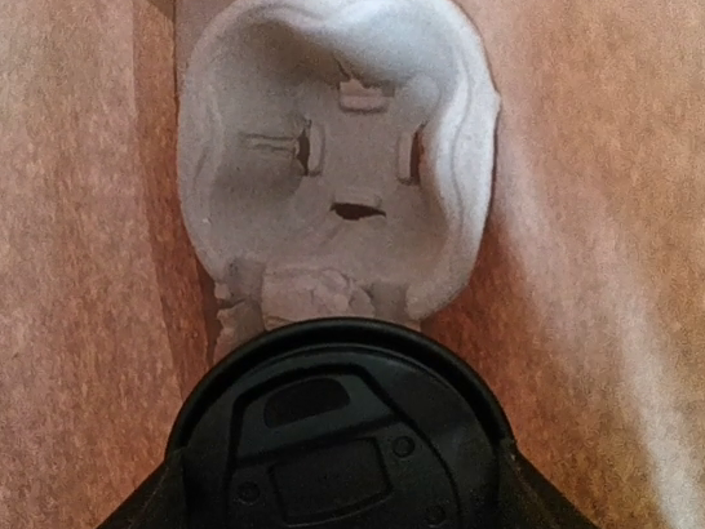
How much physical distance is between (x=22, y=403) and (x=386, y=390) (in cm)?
8.9

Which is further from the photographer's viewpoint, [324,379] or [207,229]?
[207,229]

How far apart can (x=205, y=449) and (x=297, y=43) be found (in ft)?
0.408

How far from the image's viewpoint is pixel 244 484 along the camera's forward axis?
0.078m

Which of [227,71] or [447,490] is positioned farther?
[227,71]

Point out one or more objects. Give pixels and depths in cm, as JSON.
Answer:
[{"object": "pulp cup carrier", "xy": [340, 138], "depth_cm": 16.4}]

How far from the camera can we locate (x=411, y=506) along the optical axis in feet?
0.254

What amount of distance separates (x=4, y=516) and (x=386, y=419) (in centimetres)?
9.3

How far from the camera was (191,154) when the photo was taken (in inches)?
5.23

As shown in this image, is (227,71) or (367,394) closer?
(367,394)

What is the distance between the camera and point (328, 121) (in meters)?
0.162

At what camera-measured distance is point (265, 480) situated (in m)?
0.079

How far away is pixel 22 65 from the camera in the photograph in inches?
3.45

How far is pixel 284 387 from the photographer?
8.4 centimetres

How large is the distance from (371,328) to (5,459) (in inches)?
3.66

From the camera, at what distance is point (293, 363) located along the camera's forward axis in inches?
3.35

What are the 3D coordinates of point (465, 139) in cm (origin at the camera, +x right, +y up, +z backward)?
(3.3, 3.6, -12.4)

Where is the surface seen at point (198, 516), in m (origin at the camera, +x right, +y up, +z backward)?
(-0.029, -0.049, -0.073)
